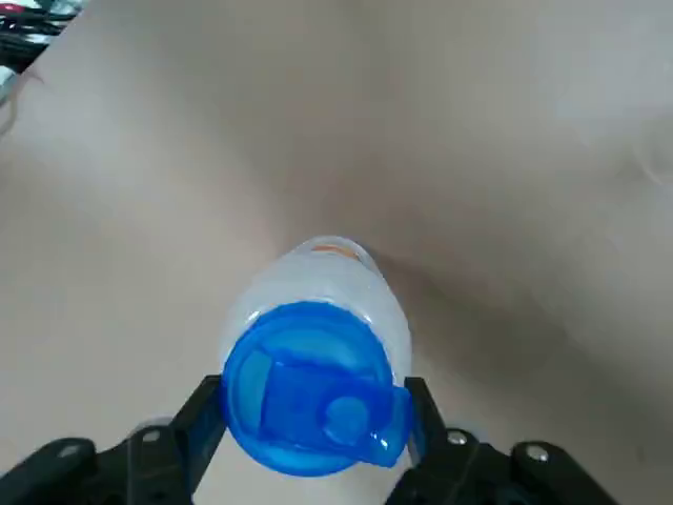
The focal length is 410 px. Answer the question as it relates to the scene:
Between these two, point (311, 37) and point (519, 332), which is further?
point (519, 332)

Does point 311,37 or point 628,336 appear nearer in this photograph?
point 311,37

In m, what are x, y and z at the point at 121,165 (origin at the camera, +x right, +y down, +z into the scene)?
(-0.203, -0.087, 0.380)

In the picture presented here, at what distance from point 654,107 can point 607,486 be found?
0.38 m

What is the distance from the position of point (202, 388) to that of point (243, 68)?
0.32 m

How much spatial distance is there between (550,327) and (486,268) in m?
0.09

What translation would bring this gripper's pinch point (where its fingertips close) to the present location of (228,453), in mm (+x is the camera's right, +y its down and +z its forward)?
(-103, 147, 254)

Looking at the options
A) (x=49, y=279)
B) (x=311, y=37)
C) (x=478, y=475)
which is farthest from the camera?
(x=49, y=279)

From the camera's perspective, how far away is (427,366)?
15.76 inches

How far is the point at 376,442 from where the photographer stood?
13.5 centimetres

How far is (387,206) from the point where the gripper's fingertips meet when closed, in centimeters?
25.4

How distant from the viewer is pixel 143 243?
0.39 m

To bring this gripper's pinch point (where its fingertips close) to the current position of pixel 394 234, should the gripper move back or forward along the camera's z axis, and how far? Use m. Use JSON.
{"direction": "forward", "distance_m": 0.230}

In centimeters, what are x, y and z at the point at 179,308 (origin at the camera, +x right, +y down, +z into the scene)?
(-15.4, 4.9, 39.5)

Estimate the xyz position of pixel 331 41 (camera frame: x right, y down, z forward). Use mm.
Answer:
(-6, -196, 368)

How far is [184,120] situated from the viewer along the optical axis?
0.38 meters

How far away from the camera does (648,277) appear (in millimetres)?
390

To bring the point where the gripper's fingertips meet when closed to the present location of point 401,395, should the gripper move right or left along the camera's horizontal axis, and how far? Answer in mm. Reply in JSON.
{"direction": "right", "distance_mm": 29}

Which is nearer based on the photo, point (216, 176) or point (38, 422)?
point (216, 176)

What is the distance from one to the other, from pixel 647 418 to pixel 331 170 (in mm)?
398

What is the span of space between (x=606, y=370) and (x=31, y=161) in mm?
590

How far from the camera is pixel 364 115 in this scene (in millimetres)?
375

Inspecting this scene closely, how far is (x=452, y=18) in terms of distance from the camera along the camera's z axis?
365mm

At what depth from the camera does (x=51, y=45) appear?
1.211 ft

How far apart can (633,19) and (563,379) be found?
0.34 m

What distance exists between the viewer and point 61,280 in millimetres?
392

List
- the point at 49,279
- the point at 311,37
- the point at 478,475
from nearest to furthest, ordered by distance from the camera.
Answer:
the point at 478,475 → the point at 311,37 → the point at 49,279
